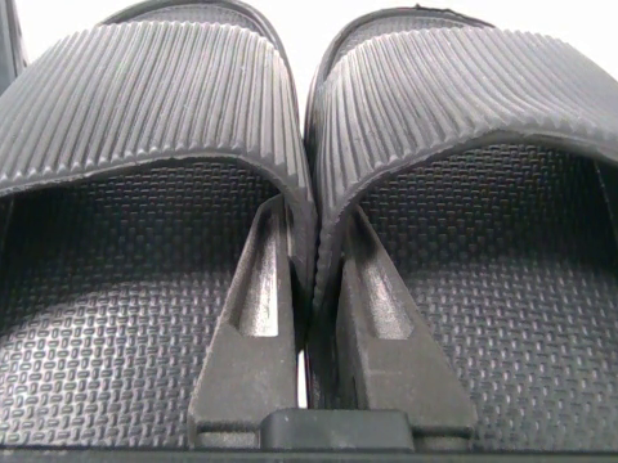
Camera distance of the surface at (474, 203), in cm? Return JSON.
Answer:
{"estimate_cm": 14.0}
Estimate depth: the surface at (522, 194). Answer in cm. Return JSON.
Answer:
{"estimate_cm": 14.1}
Give the 3D distance separating the surface at (549, 171) and the surface at (180, 215). Answer in cm. Return JSON.
Answer:
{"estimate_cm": 11.8}
Checking: how far is the surface at (549, 171) from my camera right now, in cm? Return JSON.
Answer:
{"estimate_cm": 14.0}
Find the depth of the surface at (180, 215). Answer in cm. Return JSON.
Answer:
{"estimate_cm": 13.0}
Work out how far the surface at (434, 199) is from the camera's viewpoint. Answer in cm. Return JSON.
Answer:
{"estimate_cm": 13.7}
In terms of distance from the camera, does the surface at (140, 224) exceed the surface at (3, 34)? Return JSON.
Answer:
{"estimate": false}
